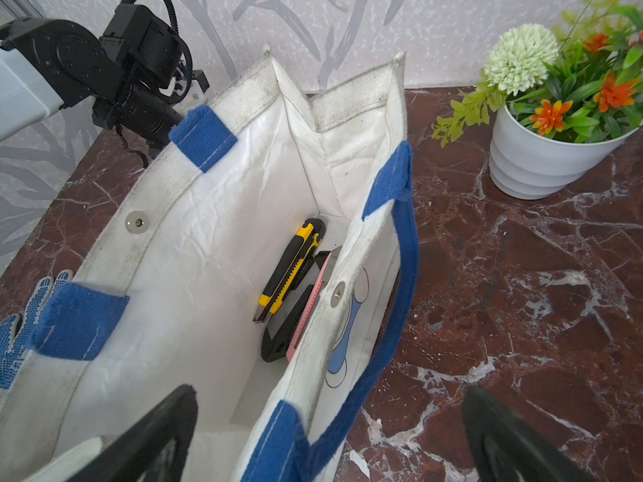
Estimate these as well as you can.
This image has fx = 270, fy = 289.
Going 10 cm along the direction the fingers point: short of the white pouch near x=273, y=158 still? True or false?
true
For a straight-on approach to the white pouch, what lateral and vertical repositioning does the gripper need first?
left: 5.5 cm; up: 3.9 cm
What's the forward offset of the yellow-and-black cutter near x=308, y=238 from the fingertips along the tool axis?
28.0 cm
The gripper needs to line up with the yellow-and-black cutter; what side-to-side move does that take?
left: 2.9 cm
